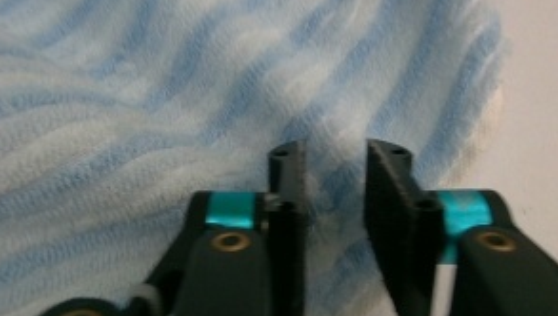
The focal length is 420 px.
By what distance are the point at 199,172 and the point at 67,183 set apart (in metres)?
0.027

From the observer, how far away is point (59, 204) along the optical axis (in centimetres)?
8.6

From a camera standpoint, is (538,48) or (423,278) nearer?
(423,278)

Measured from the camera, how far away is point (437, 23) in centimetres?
12.2

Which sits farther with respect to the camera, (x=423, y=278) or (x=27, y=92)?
(x=27, y=92)

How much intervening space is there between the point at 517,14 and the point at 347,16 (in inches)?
3.43

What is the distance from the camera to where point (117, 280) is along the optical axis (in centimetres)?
8.6

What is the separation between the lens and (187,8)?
11.1cm

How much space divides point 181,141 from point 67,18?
0.049 m

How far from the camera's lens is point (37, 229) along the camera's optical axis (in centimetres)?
8.5

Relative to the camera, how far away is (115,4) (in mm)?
113

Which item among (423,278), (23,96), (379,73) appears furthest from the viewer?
(379,73)

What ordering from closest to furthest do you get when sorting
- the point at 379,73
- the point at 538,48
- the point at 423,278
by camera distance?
the point at 423,278 → the point at 379,73 → the point at 538,48

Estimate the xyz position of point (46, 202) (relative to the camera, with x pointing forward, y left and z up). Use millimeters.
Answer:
(86, 47, -9)

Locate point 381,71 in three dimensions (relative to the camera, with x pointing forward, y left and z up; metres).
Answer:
(0.115, -0.029, 0.024)

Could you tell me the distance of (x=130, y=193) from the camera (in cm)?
8.9

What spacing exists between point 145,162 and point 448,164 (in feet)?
0.237

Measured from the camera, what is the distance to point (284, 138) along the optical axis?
101mm

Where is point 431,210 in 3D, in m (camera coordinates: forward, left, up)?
(0.070, -0.026, -0.009)

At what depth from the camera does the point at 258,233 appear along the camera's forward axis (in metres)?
0.073

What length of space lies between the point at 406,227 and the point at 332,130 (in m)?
0.034

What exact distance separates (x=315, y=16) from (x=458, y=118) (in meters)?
0.052

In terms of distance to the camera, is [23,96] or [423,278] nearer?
[423,278]
